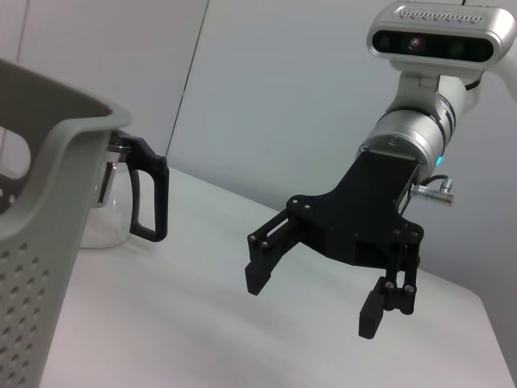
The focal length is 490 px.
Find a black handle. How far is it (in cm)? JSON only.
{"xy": [142, 159], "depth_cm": 49.8}
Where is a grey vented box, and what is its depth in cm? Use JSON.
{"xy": [65, 124], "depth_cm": 19.2}
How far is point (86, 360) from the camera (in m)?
0.35
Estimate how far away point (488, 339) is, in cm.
62.4
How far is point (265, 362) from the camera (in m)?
0.42
